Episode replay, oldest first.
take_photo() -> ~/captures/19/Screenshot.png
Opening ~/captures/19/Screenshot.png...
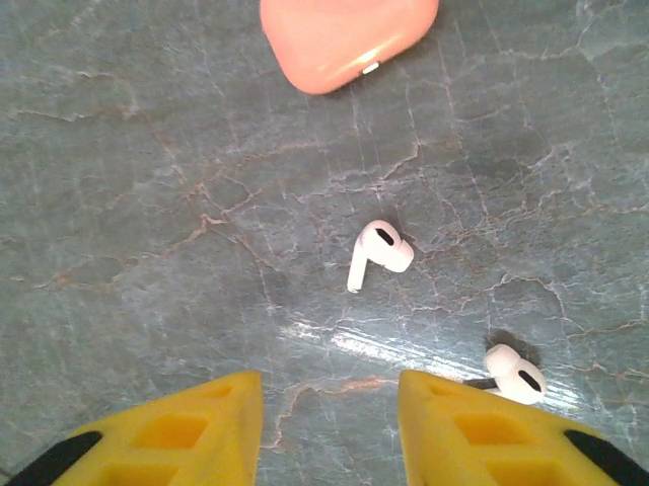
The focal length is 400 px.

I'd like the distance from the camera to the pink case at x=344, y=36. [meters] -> Its depth is about 0.132 metres.
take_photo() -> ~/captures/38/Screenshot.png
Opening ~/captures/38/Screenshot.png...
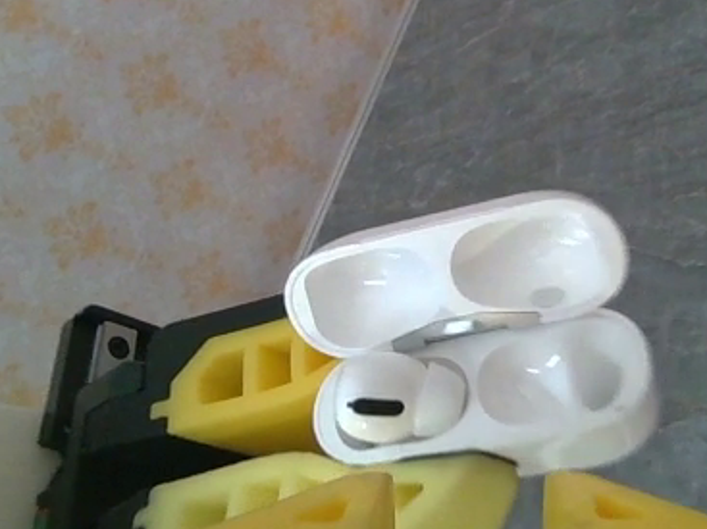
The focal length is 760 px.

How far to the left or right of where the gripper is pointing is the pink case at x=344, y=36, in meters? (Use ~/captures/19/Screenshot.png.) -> 0.005 metres to the right.
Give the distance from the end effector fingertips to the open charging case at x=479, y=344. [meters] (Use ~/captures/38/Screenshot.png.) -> I estimate 0.041 metres.
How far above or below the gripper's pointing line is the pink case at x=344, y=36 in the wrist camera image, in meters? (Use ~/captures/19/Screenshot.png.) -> 0.076 metres up in the tool frame.
